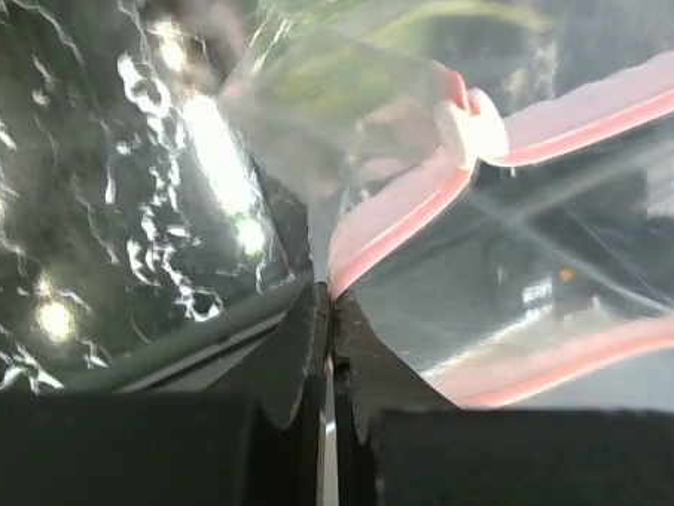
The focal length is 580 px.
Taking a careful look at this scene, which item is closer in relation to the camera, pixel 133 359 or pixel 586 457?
pixel 586 457

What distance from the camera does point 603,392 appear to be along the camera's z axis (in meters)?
0.753

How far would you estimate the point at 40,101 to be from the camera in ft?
1.161

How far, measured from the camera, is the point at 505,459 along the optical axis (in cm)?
3.2

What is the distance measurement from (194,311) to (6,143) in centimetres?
17.8

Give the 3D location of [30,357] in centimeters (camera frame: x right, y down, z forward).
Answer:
(-22.0, 7.5, 41.8)

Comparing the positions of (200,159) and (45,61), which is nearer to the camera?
(45,61)

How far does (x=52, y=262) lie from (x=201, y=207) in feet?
0.351

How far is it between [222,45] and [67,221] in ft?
0.517

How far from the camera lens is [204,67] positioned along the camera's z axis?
0.383m

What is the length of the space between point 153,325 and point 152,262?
53 mm

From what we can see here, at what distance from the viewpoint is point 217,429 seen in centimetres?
4.1

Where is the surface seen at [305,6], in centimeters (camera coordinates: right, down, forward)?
(-2.1, -16.9, 38.8)

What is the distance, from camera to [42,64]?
1.134 feet

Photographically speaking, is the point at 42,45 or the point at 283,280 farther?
the point at 283,280

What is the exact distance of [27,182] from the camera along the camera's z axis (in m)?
0.370

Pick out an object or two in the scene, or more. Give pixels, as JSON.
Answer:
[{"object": "pink zipper", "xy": [606, 110]}, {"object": "white slider", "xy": [469, 125]}]

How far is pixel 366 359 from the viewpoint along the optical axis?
0.095m
